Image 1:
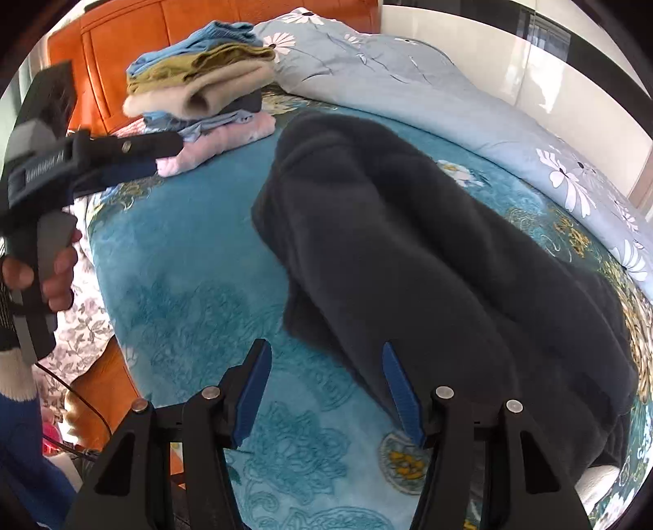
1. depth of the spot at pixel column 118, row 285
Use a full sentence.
The distance from the camera to the spot at pixel column 118, row 285 is 0.237 metres.
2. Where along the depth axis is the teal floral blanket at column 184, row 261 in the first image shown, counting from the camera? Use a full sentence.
The teal floral blanket at column 184, row 261 in the first image shown sits 0.257 metres from the camera.
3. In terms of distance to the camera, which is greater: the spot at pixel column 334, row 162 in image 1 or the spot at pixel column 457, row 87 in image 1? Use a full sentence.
Out of the spot at pixel column 334, row 162 in image 1 and the spot at pixel column 457, row 87 in image 1, the one further from the camera is the spot at pixel column 457, row 87 in image 1.
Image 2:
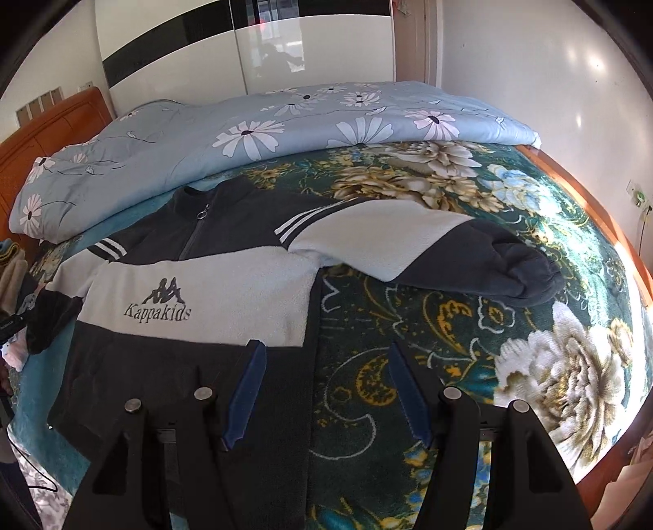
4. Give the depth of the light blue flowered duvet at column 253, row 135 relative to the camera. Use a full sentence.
The distance between the lens and the light blue flowered duvet at column 253, row 135 is 0.501 metres.
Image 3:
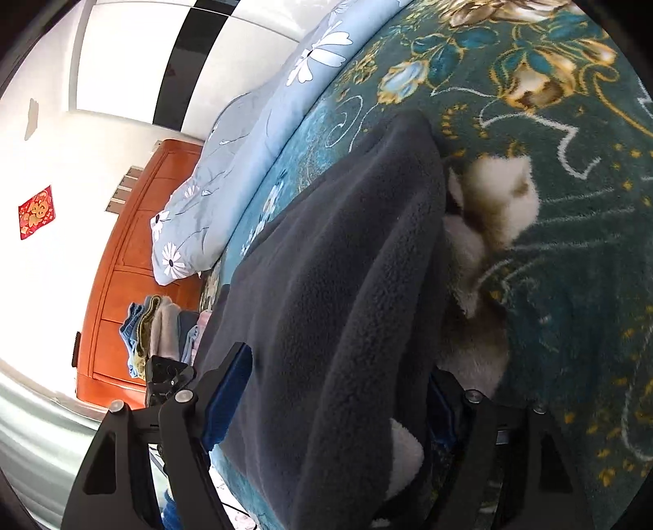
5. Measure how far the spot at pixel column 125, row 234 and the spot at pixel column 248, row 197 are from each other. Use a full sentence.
The distance from the spot at pixel column 125, row 234 to the spot at pixel column 248, row 197 is 0.986 metres.
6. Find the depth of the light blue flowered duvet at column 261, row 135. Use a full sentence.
The camera is separated from the light blue flowered duvet at column 261, row 135 by 0.467 metres.
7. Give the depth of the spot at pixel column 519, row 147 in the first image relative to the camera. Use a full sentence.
The estimated depth of the spot at pixel column 519, row 147 in the first image from the camera is 0.373 metres.
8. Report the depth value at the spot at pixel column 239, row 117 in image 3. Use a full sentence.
Along the camera's viewing axis, the spot at pixel column 239, row 117 in image 3 is 1.057 metres out.
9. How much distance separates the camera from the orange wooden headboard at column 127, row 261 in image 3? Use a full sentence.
Looking through the camera, the orange wooden headboard at column 127, row 261 in image 3 is about 0.986 metres away.
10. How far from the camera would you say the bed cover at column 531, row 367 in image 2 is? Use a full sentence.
Looking through the camera, the bed cover at column 531, row 367 in image 2 is about 0.185 metres away.
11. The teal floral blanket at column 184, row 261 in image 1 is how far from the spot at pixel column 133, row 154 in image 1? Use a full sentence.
The 3D distance between the spot at pixel column 133, row 154 in image 1 and the teal floral blanket at column 184, row 261 in image 1 comes to 0.178 metres.
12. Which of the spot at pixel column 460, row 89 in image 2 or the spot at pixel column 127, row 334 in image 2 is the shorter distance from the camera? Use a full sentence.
In the depth comparison of the spot at pixel column 460, row 89 in image 2 and the spot at pixel column 127, row 334 in image 2, the closer one is the spot at pixel column 127, row 334 in image 2.
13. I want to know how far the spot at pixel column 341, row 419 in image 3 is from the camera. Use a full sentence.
The spot at pixel column 341, row 419 in image 3 appears at a camera distance of 0.068 metres.
